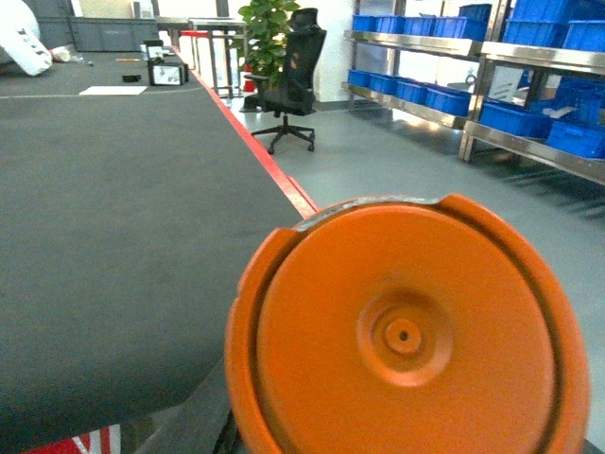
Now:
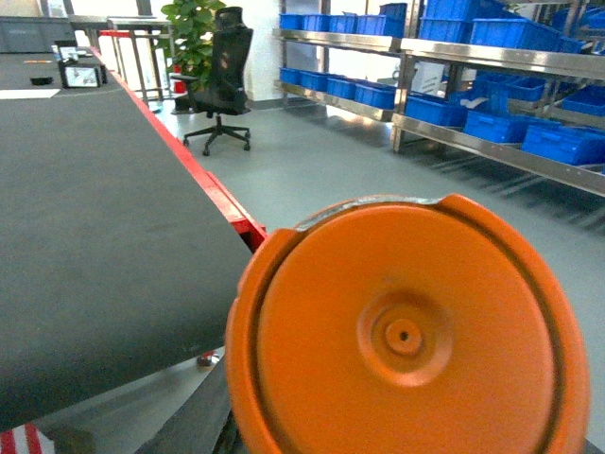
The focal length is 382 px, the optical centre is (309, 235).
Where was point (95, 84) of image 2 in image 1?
[178, 82]
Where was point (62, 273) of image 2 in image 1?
[154, 274]
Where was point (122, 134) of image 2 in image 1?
[204, 133]
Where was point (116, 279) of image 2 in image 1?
[205, 285]
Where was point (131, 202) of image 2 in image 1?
[216, 204]
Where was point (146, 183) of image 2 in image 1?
[229, 184]
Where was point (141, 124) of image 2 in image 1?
[222, 123]
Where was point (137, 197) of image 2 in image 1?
[221, 199]
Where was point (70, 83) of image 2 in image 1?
[156, 81]
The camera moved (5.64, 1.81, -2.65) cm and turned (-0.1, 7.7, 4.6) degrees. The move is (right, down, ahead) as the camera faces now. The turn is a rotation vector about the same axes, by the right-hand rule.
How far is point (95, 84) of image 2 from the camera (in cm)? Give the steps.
Match in image 1: (178, 82)
Lens distortion: small
With the camera's turn undone = (178, 82) rotated by (0.1, -7.7, -4.6) degrees = (104, 86)
Disparity in x = 104 − 95 = 9 px, too small to triangulate
Depth ≈ 153.6 cm
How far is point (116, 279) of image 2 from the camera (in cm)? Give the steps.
Match in image 1: (205, 285)
Lens distortion: small
With the camera's turn undone = (205, 285) rotated by (0.1, -7.7, -4.6) degrees = (152, 297)
Disparity in x = 152 − 116 = 36 px
Pixels from centre = 152 − 309 = -157 px
Depth = (focal length × move right − pixels from centre × move ahead) / disparity = (382 × 5.64 − (-157) × (-2.65)) / 36 = (2154.48 − 416.05) / 36 = 1738.43 / 36 = 48.3 cm
